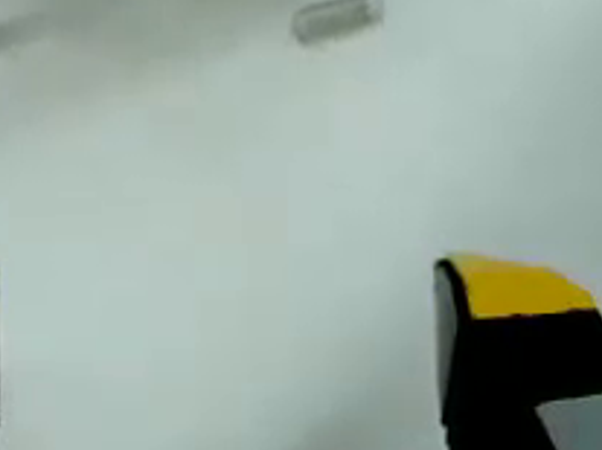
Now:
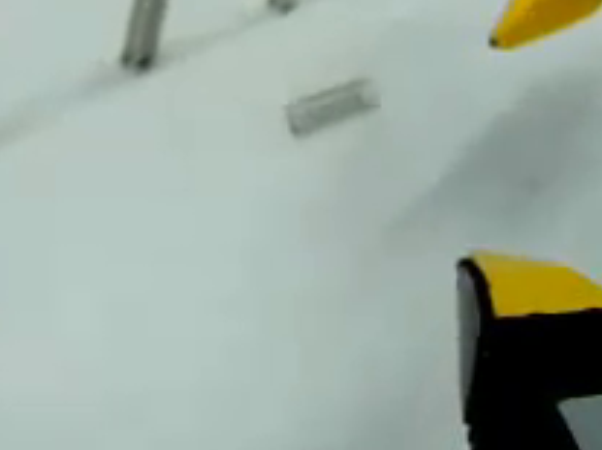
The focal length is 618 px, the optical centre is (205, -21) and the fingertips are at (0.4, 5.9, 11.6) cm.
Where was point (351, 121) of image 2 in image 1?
[357, 32]
